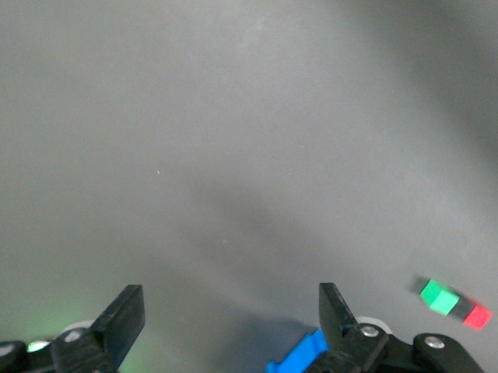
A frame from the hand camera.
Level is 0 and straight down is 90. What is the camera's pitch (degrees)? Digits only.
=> 75
